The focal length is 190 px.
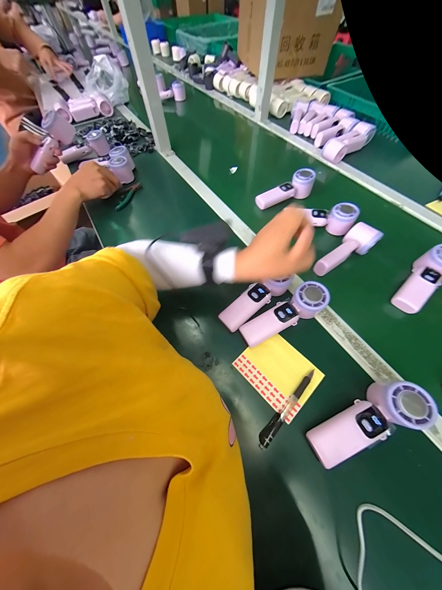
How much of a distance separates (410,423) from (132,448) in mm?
333

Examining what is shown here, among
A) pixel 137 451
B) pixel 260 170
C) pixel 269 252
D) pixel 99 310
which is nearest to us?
pixel 137 451

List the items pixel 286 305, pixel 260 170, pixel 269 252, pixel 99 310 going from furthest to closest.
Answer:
1. pixel 260 170
2. pixel 286 305
3. pixel 269 252
4. pixel 99 310

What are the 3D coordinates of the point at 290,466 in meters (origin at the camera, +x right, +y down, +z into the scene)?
(0.152, 0.378, 0.413)

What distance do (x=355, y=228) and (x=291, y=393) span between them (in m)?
0.378

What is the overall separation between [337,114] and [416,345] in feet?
2.891

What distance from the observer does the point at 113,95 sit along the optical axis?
86.1cm

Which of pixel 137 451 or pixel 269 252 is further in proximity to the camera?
pixel 269 252

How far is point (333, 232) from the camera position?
1.520 ft

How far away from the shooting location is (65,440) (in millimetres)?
127

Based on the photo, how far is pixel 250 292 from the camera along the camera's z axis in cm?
35.4

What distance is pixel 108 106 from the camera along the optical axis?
0.809 metres

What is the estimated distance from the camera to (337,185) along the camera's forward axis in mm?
631

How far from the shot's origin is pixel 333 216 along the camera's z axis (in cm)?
45.3

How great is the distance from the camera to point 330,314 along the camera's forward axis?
36.8 centimetres

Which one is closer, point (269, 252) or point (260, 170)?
point (269, 252)

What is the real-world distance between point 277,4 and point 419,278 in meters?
0.858

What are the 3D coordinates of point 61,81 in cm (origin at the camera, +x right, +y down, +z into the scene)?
(-99.1, -132.7, 116.6)

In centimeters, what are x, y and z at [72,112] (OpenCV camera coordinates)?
(-63.9, -78.6, 80.7)

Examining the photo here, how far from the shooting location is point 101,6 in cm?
132.4

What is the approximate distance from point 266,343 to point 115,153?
710 mm

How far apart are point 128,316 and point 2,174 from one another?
0.741 meters

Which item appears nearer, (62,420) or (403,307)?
(62,420)
